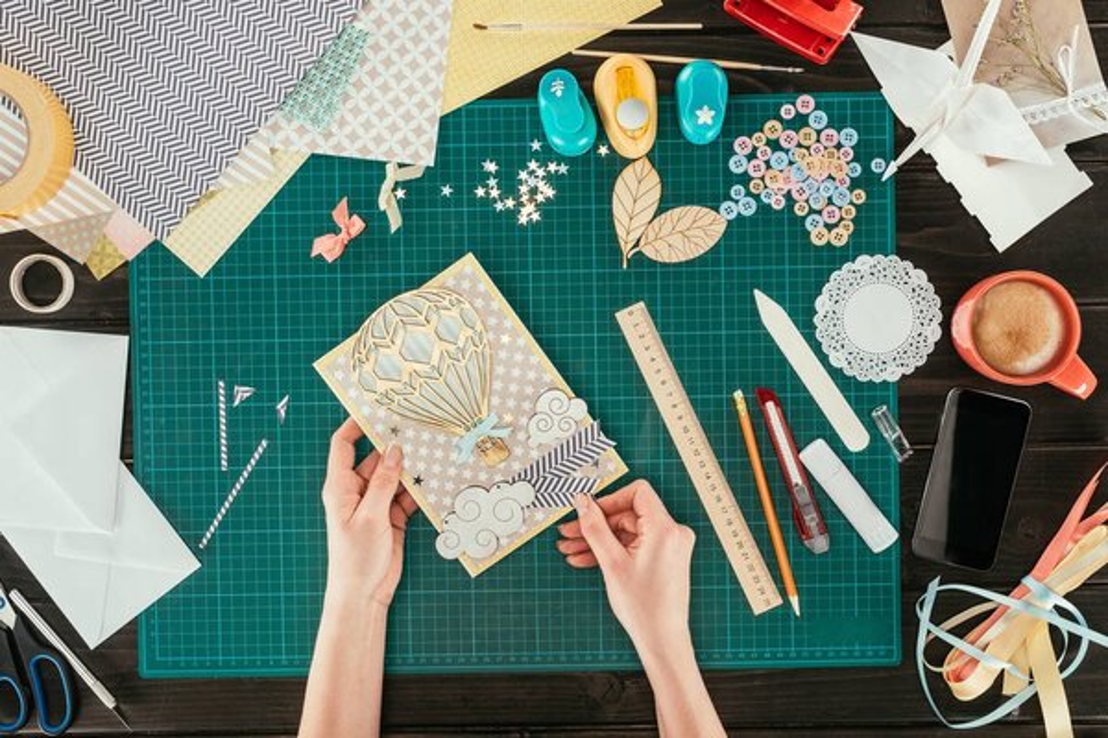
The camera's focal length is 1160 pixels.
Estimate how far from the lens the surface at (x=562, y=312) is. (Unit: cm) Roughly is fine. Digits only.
91
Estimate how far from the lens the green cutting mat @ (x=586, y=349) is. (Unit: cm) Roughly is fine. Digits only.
91
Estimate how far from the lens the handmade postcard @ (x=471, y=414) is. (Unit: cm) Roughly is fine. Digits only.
91
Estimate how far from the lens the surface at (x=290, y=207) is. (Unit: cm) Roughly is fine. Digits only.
91
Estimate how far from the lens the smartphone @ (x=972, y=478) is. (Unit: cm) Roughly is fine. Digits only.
90
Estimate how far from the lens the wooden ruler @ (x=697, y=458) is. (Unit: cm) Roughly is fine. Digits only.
91
